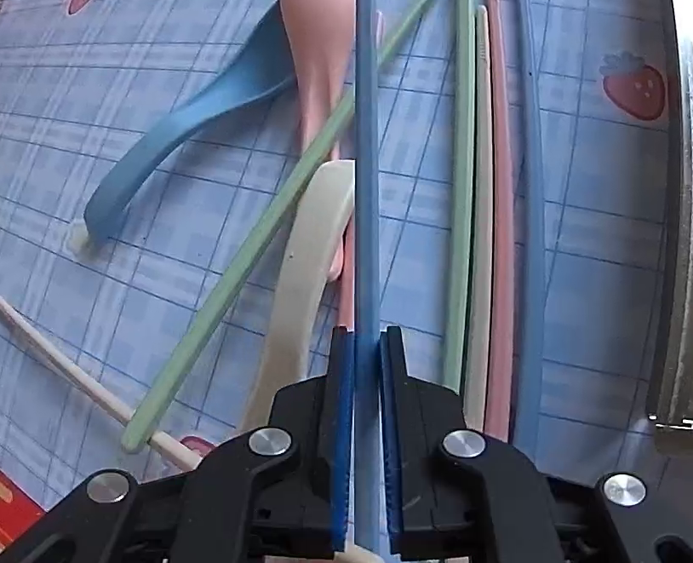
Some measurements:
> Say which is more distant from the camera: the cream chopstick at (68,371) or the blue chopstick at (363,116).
The cream chopstick.
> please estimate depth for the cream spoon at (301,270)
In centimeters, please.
15.8 cm.
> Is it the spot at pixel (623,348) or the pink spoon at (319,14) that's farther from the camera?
The pink spoon at (319,14).
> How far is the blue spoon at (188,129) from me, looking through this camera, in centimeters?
19.1 cm.
